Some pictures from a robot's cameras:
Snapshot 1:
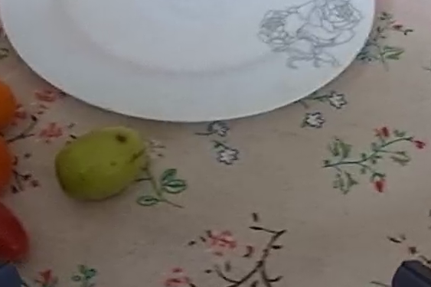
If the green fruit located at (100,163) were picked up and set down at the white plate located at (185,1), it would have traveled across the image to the right.
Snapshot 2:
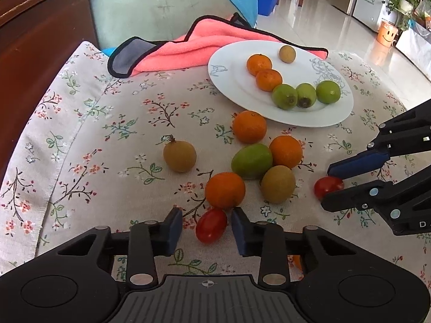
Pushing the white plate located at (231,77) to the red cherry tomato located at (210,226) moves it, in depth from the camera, closer
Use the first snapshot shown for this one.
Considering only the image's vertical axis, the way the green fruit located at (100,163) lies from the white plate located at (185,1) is down.
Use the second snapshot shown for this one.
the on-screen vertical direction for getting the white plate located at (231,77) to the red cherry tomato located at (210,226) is down
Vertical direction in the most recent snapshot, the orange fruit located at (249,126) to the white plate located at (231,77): up.
